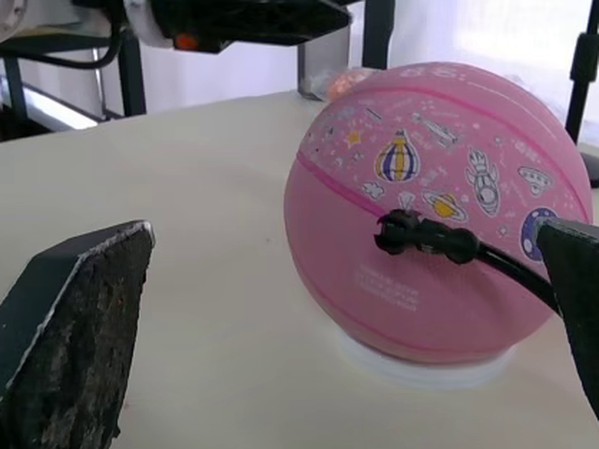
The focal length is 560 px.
The camera is separated from the spot at pixel column 469, row 330 by 270 mm.
The photo places the spot at pixel column 367, row 98 at a depth of 278 mm.
The spot at pixel column 470, row 43 sits 913 mm from the camera.
The spot at pixel column 446, row 277 lies at roughly 252 mm from the camera.
